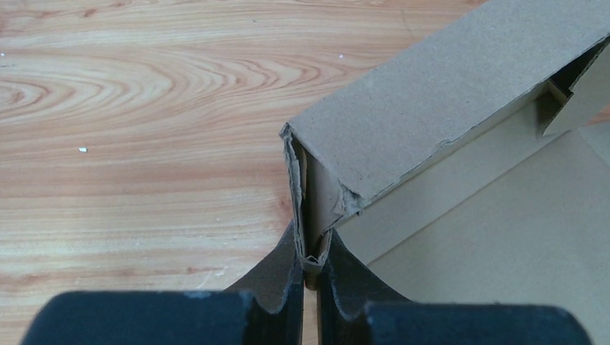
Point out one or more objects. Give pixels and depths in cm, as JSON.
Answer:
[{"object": "box", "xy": [422, 123], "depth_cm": 8.5}]

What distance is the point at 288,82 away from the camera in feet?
0.814

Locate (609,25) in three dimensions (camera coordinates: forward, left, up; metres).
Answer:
(0.093, -0.081, 0.039)

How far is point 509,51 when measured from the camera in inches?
3.65

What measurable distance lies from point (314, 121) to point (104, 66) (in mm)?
225

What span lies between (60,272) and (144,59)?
14.9 centimetres

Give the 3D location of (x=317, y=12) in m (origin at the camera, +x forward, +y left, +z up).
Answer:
(0.266, -0.009, 0.118)

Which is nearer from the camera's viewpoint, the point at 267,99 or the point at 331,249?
the point at 331,249

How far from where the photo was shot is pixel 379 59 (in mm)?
253

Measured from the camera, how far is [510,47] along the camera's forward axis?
9.3 cm

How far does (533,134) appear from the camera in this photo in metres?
0.229

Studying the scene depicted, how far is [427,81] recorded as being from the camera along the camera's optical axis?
0.298ft

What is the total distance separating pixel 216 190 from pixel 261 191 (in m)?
0.028

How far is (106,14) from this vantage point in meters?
0.266

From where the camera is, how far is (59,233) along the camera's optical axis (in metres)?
0.217

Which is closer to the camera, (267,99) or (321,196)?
(321,196)

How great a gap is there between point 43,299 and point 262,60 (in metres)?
0.200
